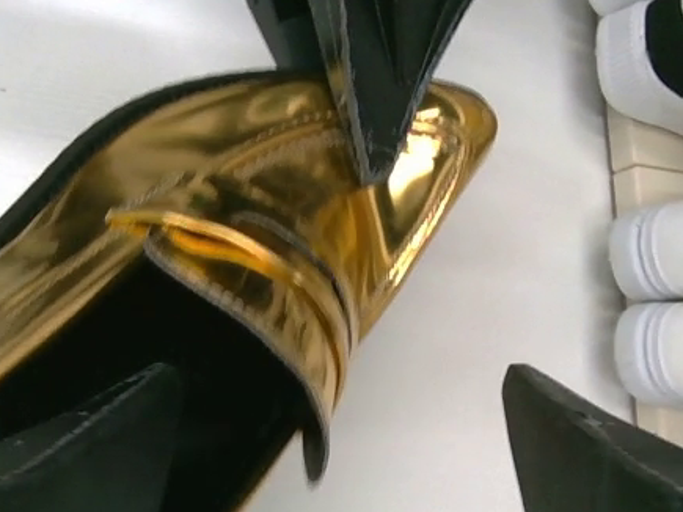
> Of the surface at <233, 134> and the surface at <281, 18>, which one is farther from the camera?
The surface at <281, 18>.
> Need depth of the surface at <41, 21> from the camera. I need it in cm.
35.3 centimeters.
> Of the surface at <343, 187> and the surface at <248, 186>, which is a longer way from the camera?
The surface at <343, 187>.
